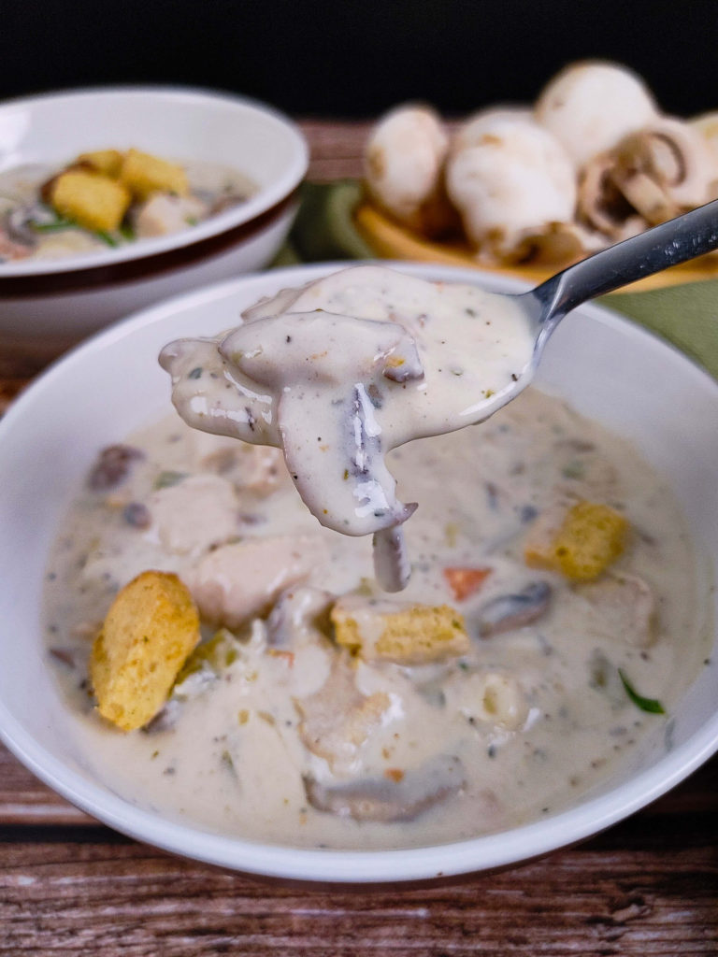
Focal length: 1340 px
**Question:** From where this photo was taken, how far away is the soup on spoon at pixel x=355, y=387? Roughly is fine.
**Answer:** 24 cm

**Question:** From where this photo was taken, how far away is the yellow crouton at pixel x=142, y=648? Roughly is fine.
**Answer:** 26 cm

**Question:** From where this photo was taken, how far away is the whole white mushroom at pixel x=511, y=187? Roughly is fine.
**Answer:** 36 cm

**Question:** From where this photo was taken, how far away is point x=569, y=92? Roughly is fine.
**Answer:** 39 cm

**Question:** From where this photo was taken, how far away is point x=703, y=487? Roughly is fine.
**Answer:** 29 cm

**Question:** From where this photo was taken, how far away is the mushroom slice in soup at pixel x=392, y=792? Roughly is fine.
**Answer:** 25 cm

